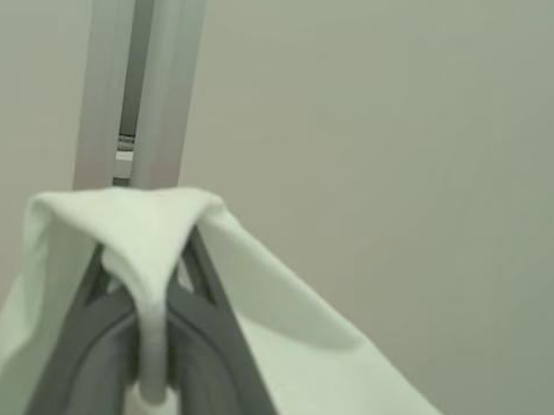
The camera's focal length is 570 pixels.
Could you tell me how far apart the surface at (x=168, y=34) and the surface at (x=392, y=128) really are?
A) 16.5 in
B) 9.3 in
B) 9.3 in
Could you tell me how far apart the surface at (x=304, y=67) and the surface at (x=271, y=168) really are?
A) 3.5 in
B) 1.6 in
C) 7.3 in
A) 3.5 in
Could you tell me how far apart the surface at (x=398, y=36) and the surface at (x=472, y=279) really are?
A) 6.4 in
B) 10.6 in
B) 10.6 in
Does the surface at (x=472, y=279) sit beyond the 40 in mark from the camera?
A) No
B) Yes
A) No
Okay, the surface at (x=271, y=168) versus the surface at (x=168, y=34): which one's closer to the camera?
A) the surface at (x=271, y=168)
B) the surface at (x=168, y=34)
B) the surface at (x=168, y=34)
